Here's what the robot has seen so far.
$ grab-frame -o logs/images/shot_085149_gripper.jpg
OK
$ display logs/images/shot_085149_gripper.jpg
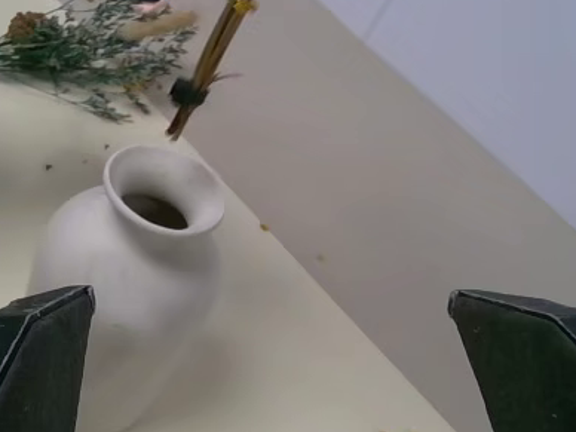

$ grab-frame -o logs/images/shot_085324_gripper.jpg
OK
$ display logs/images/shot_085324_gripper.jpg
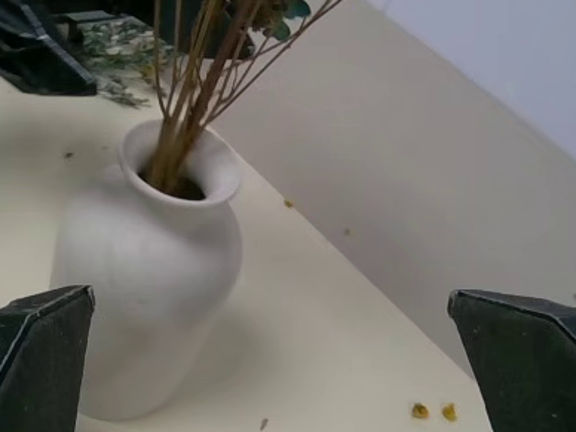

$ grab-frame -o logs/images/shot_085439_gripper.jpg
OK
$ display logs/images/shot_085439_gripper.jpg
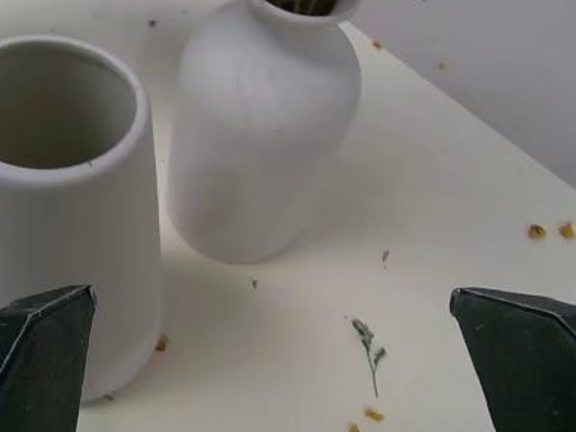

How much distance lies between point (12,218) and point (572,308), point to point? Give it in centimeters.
13.2
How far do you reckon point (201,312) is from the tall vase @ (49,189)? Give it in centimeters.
15.1
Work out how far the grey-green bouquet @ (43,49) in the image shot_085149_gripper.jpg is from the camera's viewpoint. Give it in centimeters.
43.0
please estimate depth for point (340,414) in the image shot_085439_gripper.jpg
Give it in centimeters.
27.5
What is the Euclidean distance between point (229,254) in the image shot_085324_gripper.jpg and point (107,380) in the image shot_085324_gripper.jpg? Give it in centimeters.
8.1
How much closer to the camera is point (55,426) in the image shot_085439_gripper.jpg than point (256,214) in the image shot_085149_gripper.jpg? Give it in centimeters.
39.0
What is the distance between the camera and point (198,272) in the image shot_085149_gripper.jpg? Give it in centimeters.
23.2
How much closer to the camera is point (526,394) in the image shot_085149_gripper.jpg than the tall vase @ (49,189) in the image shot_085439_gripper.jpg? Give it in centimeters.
6.3
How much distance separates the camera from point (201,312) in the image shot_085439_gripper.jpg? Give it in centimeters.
28.5
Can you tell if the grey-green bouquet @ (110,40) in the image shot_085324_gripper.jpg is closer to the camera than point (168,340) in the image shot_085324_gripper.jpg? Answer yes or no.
No.
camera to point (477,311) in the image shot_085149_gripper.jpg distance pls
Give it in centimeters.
9.9
